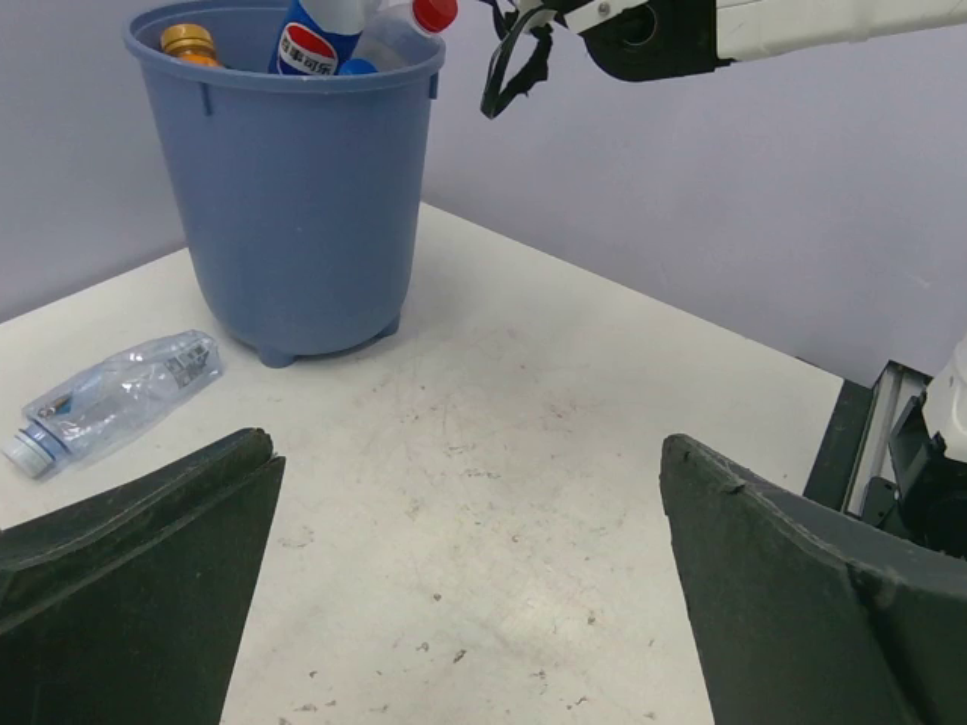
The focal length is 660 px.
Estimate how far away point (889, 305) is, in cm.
70.2
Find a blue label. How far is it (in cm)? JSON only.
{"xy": [310, 52], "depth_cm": 46.6}
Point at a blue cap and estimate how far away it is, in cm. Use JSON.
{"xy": [360, 67], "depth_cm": 48.0}
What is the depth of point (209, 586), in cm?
11.3
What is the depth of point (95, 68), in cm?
60.0
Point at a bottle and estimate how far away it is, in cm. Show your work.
Location: (92, 414)
Edges: (93, 367), (131, 440)
Span in pixels = √((131 − 93)² + (440 − 367)²) = 82 px
True span ≈ 6.6 cm
Depth = focal length × true span ÷ span in pixels = 660 × 6.6 ÷ 82 = 53.1 cm
